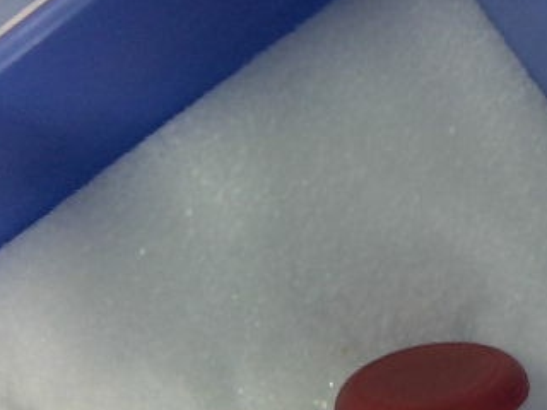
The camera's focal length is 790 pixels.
d(the spot at pixel (21, 339), the spot at pixel (255, 12)) (cm): 8.7
the spot at pixel (188, 328) depth (cm): 17.7
estimated depth of the spot at pixel (255, 12) (cm): 15.9
the spot at pixel (64, 110) camera depth (cm): 15.3
camera-to-spot at pixel (383, 117) distance (cm): 16.9
the spot at pixel (265, 327) depth (from camera) (cm): 17.5
the spot at pixel (93, 117) depth from viewpoint (cm): 16.0
the spot at pixel (21, 339) z-depth (cm): 18.0
